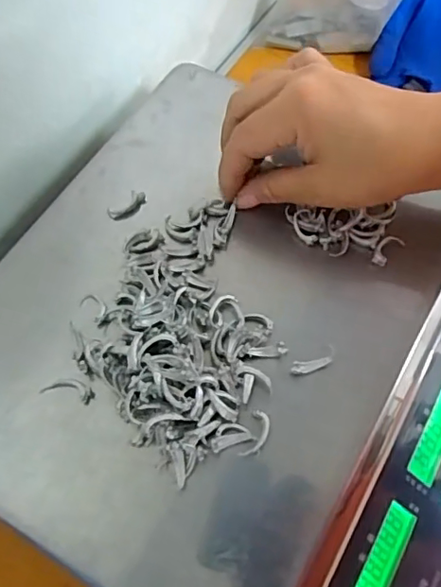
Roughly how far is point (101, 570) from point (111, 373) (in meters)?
0.085

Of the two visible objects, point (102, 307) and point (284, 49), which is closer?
point (102, 307)

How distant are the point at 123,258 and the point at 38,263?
1.96 inches

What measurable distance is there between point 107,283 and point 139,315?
1.37 inches

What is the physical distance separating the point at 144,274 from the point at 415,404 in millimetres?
163

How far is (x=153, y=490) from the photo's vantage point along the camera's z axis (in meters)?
0.249

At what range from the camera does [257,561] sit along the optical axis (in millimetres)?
236

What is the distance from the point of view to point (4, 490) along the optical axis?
9.84 inches

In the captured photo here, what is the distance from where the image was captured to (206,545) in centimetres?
24.0

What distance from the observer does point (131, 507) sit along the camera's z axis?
0.804ft

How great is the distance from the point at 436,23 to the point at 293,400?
16.09 inches

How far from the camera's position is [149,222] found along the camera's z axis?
0.311 m

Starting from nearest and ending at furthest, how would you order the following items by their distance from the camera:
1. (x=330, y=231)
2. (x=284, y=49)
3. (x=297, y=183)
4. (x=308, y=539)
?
1. (x=308, y=539)
2. (x=297, y=183)
3. (x=330, y=231)
4. (x=284, y=49)

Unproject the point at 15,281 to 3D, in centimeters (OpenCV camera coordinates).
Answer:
(-11.7, -0.7, 30.3)

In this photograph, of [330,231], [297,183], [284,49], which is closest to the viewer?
[297,183]

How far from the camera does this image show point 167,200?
12.52 inches

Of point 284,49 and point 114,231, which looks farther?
point 284,49

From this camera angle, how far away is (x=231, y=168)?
0.927ft

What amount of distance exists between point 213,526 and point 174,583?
0.091 ft

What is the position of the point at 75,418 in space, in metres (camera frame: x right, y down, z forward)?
(-0.072, 0.061, 0.264)

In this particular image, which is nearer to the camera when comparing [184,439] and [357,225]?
[184,439]

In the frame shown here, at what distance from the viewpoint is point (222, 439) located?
0.253 metres

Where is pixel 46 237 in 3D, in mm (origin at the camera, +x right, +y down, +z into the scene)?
(-101, -32, 308)
